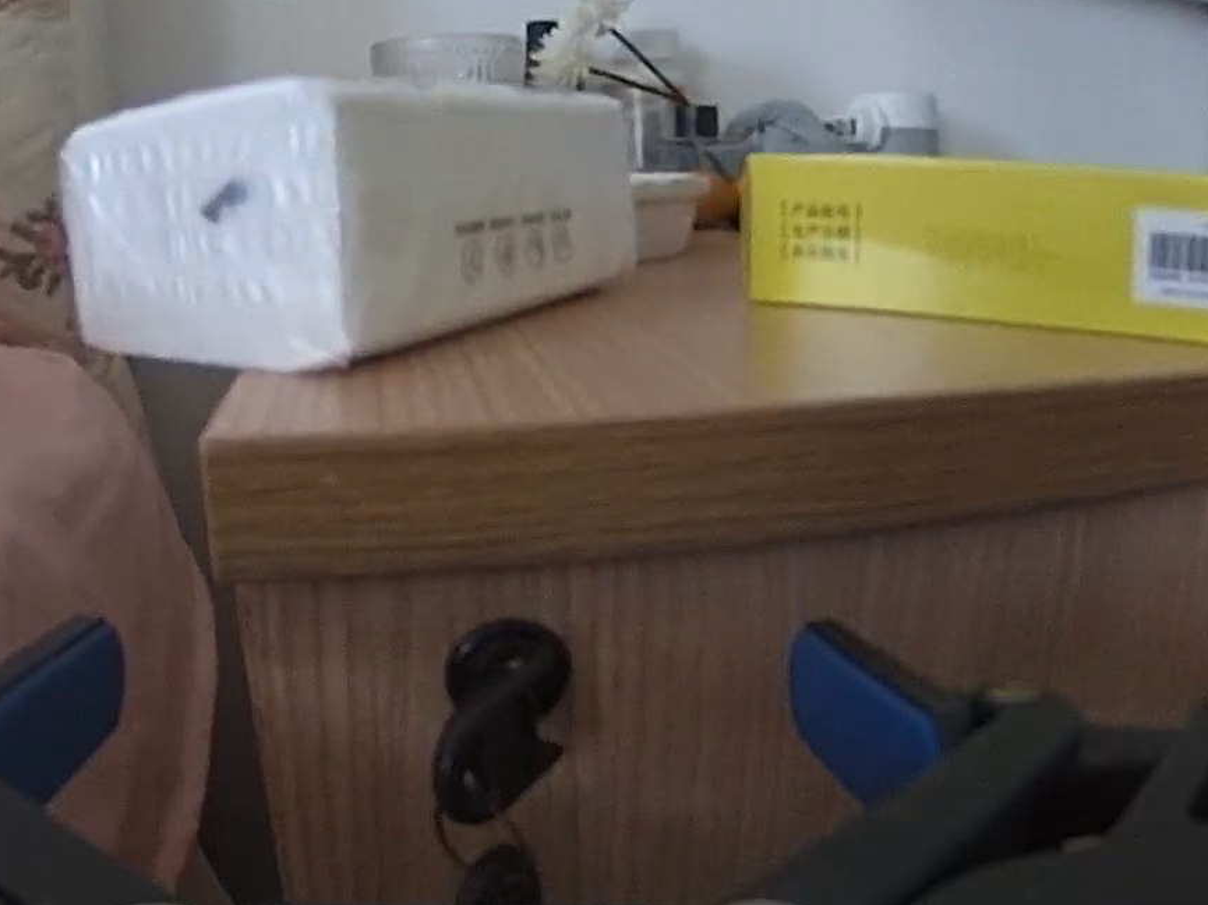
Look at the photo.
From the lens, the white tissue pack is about 198mm away.
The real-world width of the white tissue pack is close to 53mm.
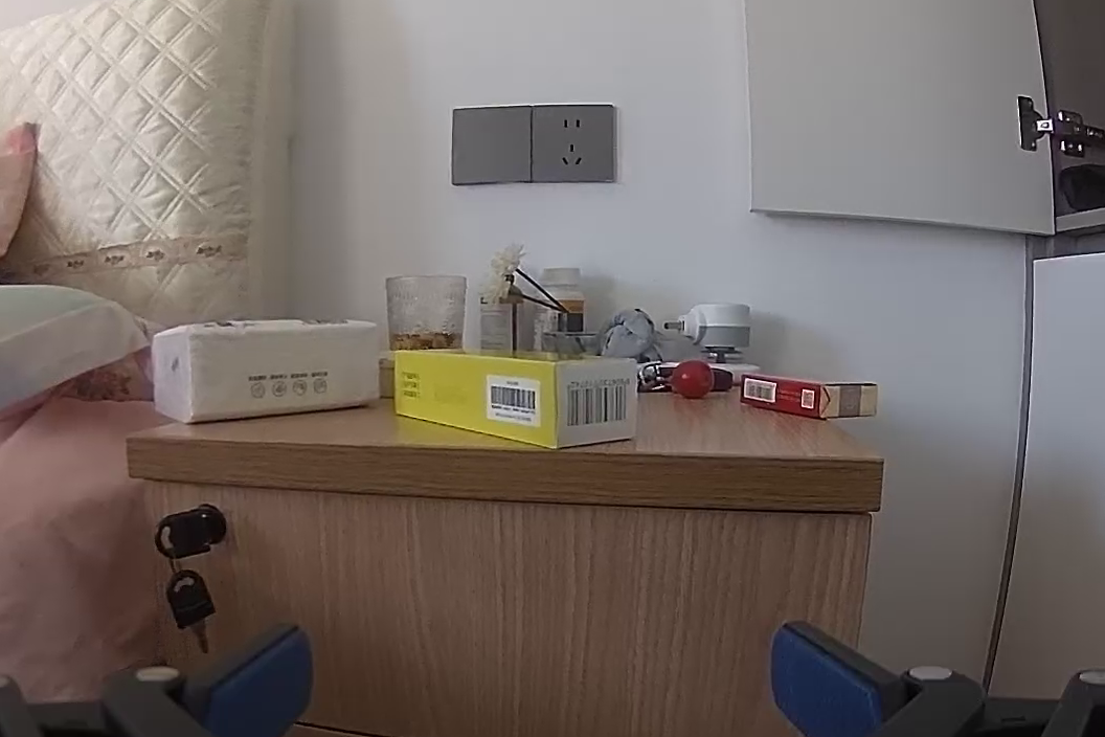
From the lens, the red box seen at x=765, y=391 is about 507mm away.
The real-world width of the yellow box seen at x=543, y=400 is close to 40mm.
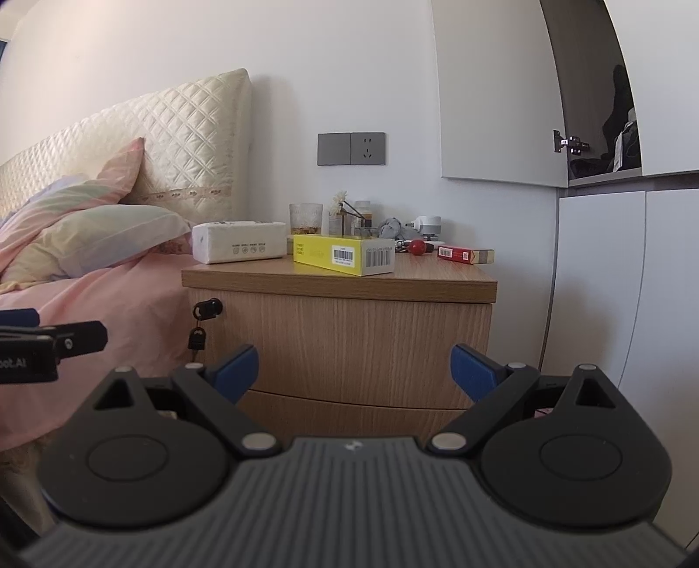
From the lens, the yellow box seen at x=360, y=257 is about 350mm away.
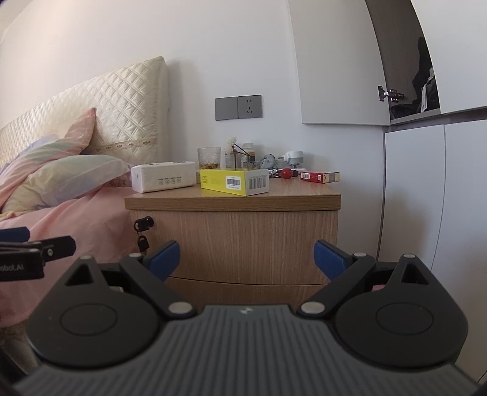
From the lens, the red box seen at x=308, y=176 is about 508mm away.
